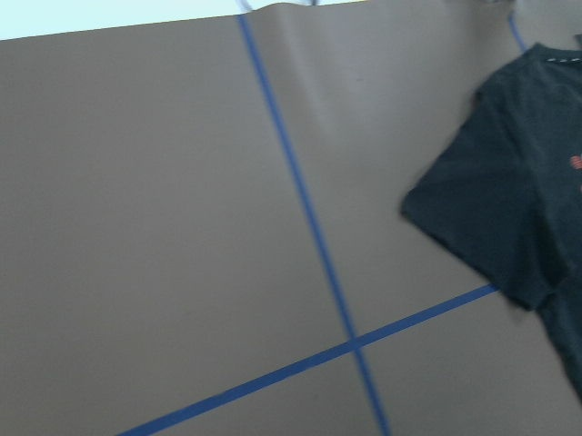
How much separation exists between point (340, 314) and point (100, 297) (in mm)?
225

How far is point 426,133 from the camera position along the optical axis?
0.521 metres

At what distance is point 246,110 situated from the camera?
1.540 feet

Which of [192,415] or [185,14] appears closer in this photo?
[192,415]

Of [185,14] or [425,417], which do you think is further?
[185,14]

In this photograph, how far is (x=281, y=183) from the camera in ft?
1.482

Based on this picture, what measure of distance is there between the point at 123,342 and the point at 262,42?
1.194ft

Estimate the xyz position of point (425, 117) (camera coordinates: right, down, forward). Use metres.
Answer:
(0.167, -0.129, 0.528)

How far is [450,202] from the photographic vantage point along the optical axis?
49.2cm

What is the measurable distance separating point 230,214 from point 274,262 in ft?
0.213

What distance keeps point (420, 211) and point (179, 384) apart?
30.9cm

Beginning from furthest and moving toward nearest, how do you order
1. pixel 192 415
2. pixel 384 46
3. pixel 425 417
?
1. pixel 384 46
2. pixel 425 417
3. pixel 192 415

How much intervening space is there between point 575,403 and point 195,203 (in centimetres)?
45.7

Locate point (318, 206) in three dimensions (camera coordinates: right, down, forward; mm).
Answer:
(29, -15, 454)

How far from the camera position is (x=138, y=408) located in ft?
1.164

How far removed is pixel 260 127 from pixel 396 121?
0.171 metres

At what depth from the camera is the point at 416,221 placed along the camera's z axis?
0.476 meters

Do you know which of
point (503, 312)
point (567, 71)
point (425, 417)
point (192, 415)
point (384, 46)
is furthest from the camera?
point (567, 71)

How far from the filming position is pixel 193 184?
1.403 feet

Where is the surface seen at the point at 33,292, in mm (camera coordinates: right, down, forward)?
(-222, 63, 363)

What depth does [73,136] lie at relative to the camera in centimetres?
41.3

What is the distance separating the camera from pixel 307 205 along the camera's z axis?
451mm

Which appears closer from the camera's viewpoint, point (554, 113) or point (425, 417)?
point (425, 417)
